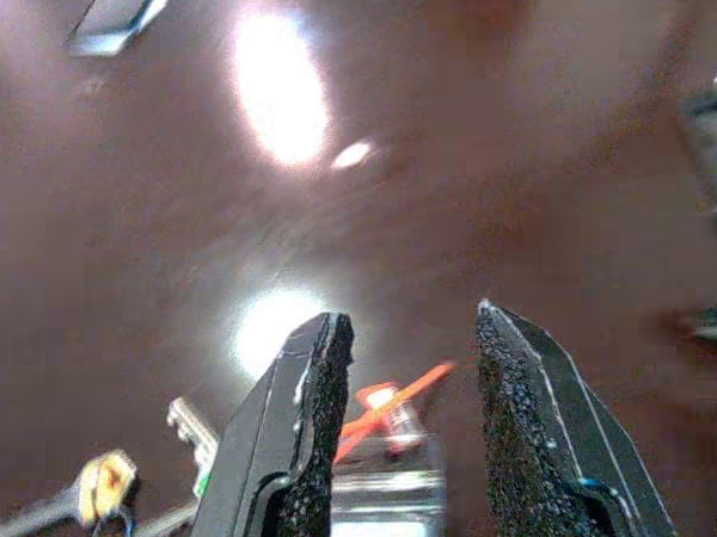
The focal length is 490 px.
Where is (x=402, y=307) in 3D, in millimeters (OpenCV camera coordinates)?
(16, 15, 181)

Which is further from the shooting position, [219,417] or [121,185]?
[121,185]

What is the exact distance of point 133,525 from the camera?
146mm

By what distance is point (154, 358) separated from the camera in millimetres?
185

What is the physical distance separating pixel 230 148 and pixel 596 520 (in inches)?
9.47

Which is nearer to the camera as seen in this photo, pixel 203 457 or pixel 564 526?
pixel 564 526

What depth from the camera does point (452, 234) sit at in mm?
199

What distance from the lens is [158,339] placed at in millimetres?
190

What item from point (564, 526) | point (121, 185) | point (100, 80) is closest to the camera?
point (564, 526)

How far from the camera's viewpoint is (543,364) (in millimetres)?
81

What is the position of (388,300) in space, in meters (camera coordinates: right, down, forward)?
(0.011, 0.012, 0.184)

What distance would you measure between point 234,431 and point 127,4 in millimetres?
446

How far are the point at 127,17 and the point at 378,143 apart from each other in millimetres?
280

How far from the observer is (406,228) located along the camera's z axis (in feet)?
0.673

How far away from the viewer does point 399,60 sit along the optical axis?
0.288m

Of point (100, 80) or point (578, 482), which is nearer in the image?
point (578, 482)

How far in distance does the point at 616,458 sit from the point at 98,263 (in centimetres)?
22.3

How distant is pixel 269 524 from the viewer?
0.060 m

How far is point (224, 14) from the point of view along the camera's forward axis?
0.362 m

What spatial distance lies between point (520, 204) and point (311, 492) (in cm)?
16.5

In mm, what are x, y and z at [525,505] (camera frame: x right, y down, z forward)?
(25, 36, 73)

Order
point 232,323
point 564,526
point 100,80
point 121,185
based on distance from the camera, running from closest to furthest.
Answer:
point 564,526 < point 232,323 < point 121,185 < point 100,80

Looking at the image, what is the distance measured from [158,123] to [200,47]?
0.291 feet
